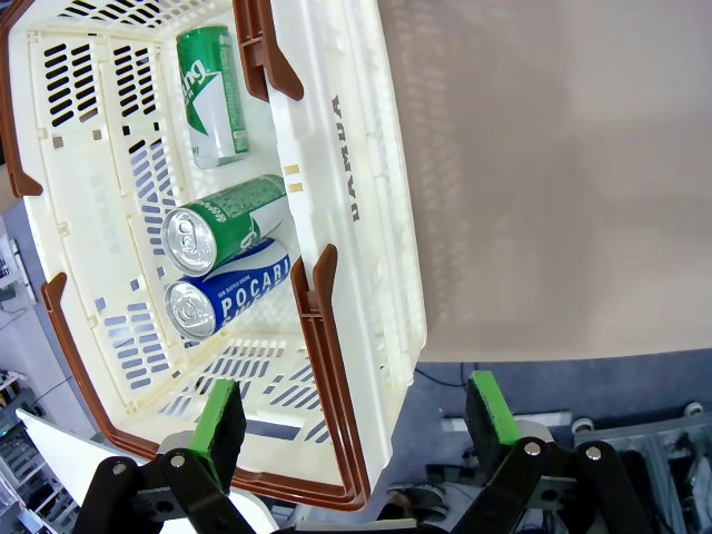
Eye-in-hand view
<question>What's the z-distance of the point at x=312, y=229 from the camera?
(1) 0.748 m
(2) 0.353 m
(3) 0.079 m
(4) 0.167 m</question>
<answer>4</answer>
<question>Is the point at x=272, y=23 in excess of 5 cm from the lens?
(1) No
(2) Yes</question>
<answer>2</answer>
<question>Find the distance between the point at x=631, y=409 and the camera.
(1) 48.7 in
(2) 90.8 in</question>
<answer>1</answer>
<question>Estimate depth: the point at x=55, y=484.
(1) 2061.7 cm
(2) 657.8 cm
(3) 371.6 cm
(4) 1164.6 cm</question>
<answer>3</answer>
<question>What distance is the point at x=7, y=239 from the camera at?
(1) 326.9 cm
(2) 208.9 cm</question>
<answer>2</answer>
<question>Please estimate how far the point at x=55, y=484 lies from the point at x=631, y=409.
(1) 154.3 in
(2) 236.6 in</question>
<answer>2</answer>
